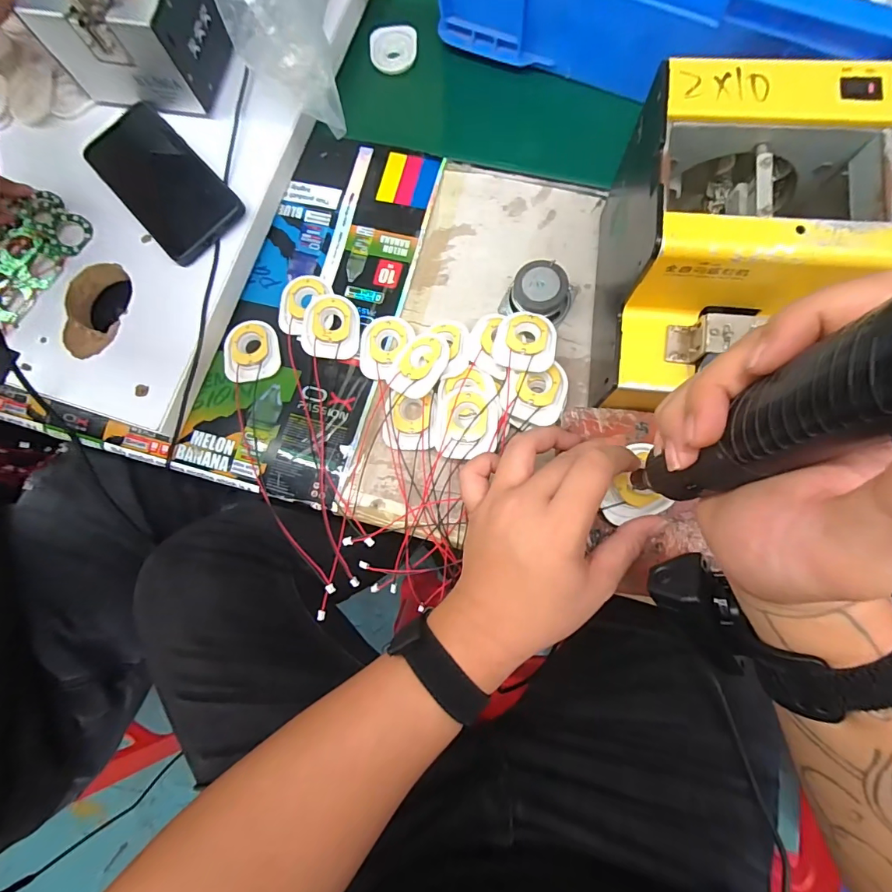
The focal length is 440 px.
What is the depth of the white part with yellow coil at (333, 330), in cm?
39.2
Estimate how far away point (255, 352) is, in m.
0.393
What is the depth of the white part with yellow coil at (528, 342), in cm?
35.7
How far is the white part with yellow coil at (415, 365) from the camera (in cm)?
37.0
